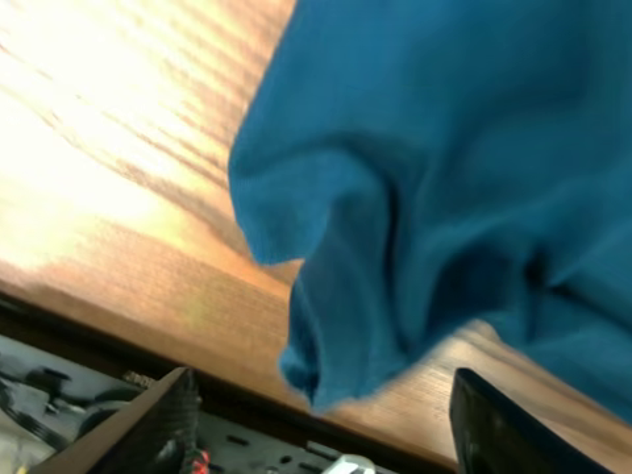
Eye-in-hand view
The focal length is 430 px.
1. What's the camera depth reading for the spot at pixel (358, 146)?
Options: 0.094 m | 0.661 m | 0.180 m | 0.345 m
0.180 m
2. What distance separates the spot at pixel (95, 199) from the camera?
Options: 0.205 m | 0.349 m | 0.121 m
0.205 m
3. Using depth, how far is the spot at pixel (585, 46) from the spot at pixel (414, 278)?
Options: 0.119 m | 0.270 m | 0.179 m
0.119 m
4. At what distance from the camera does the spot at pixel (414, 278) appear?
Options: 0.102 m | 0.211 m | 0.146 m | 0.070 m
0.211 m
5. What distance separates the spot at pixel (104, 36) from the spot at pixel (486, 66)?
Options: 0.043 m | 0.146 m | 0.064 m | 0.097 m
0.146 m
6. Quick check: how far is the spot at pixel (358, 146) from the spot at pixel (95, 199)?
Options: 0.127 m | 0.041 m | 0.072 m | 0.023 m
0.127 m
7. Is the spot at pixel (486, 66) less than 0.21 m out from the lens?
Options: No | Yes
Yes
